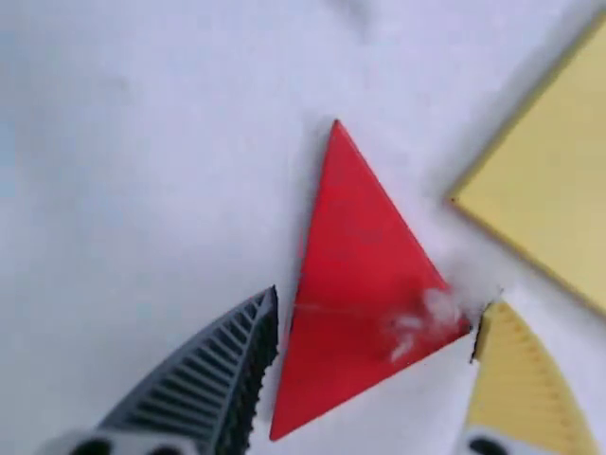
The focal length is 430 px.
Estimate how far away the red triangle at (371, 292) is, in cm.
12.0
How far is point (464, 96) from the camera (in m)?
0.112
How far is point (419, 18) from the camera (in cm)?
11.0
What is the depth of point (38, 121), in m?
0.127
